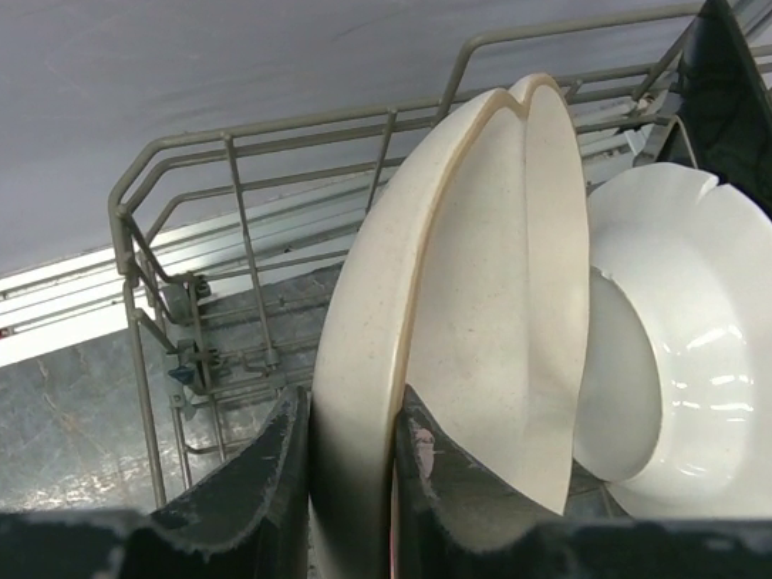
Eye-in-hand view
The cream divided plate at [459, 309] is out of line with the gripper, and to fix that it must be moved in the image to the left.
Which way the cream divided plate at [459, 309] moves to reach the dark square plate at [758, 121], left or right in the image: right.
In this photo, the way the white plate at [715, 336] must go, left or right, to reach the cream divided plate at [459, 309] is left.
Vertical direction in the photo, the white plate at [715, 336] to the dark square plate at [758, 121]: up.
